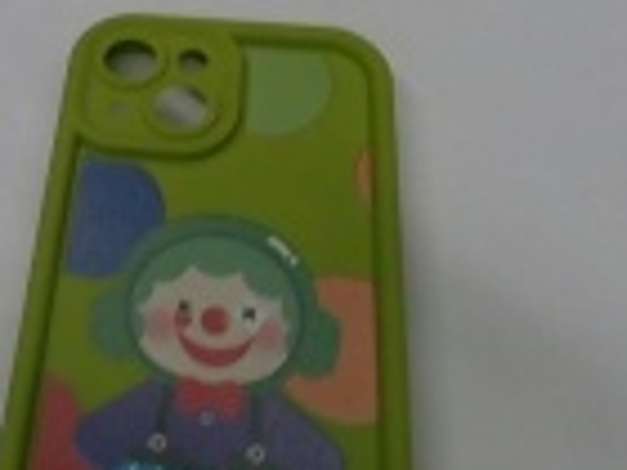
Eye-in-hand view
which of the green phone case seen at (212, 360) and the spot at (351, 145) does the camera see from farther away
spot at (351, 145)
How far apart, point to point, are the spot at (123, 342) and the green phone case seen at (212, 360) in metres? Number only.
0.018
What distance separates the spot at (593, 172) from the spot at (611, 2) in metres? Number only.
0.051
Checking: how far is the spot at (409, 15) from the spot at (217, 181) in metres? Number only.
0.070
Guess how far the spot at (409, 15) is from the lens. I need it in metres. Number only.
0.248
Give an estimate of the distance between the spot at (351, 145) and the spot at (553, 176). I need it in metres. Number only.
0.043
